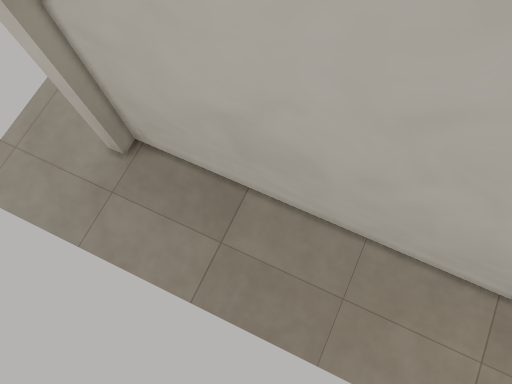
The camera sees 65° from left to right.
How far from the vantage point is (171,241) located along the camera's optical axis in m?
1.875

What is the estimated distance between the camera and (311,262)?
5.956 feet

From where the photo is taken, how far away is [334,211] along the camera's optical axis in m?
1.725

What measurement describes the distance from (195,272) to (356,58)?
1265 millimetres

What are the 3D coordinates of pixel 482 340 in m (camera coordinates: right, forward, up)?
(0.943, 1.675, -0.618)

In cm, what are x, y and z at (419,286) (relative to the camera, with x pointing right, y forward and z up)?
(71.5, 176.0, -41.3)

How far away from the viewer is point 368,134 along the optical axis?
1082 mm

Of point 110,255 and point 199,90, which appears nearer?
point 199,90

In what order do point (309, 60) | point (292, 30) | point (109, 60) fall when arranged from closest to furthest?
point (292, 30), point (309, 60), point (109, 60)

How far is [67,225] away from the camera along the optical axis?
6.309ft

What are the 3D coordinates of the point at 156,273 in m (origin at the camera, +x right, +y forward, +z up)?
(-0.452, 1.827, -0.370)

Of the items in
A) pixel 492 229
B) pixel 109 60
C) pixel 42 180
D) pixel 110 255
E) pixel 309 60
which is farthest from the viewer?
pixel 42 180

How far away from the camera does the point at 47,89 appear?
219.7cm

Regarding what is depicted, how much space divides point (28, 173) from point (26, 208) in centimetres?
18.7

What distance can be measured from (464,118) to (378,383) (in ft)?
3.985

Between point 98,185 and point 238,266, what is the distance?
0.808 metres

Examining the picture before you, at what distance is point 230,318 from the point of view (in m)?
1.746

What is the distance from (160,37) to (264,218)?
3.299ft

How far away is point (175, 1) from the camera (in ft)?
3.098

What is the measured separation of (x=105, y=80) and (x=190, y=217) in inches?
27.97

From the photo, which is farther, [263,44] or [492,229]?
[492,229]

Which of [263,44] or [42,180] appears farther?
[42,180]

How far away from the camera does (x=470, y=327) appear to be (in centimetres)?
169.5
